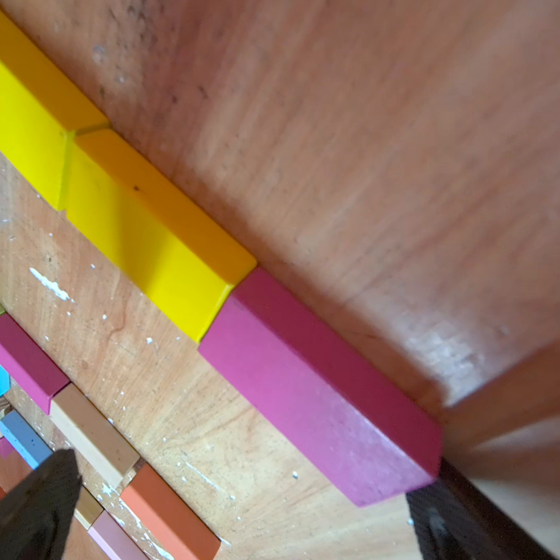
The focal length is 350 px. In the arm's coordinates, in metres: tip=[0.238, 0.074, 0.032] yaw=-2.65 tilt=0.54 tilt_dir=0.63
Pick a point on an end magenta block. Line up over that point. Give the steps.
End magenta block: at (318, 390)
Spot straight below the gripper: (289, 395)
Error right in the image ~ 0.013 m
Error up in the image ~ 0.025 m
Image right, in the arm's axes = (cos(yaw), sin(yaw)) = (cos(-2.65), sin(-2.65)) = (-0.882, -0.472)
Image up, in the arm's axes = (-sin(yaw), cos(yaw)) = (0.472, -0.882)
Move = error right * image right + error up * image up = 0.013 * (-0.882, -0.472) + 0.025 * (0.472, -0.882) = (0.000, -0.028) m
New position = tip + move = (0.238, 0.074) + (0.000, -0.028) = (0.238, 0.046) m
Length of the move = sqrt(0.000**2 + (-0.028)**2) = 0.028 m
Lined up already (within 0.02 m)? 0.028 >= 0.02, so no
